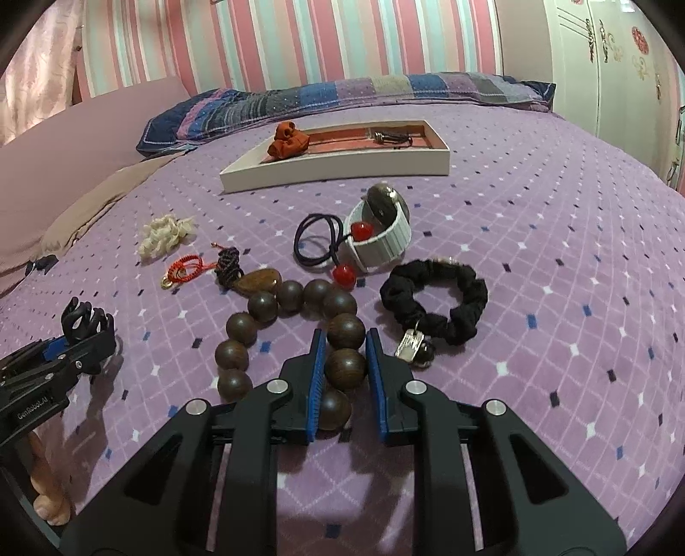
Question: Distance of the spot at column 545, row 194 from the lens? I need it in centimetres.
Answer: Approx. 24.2 centimetres

Question: i need the depth for the spot at column 296, row 88
I need it in centimetres.
Answer: Approx. 100.2 centimetres

Question: Along the viewing direction, how far away is the spot at column 283, row 163? I need it in centimetres.
Answer: Approx. 32.5 centimetres

Question: Depth of the spot at column 440, row 58 from the viewer? I need it in centimetres.
Answer: Approx. 120.0 centimetres

Question: Please give distance of the spot at column 545, row 194 from the spot at column 440, row 58. I need it in centimetres.
Answer: Approx. 164.6 centimetres

Question: Is the spot at column 379, row 309 further away from the camera than the spot at column 228, row 66? (Y/N)
Answer: N

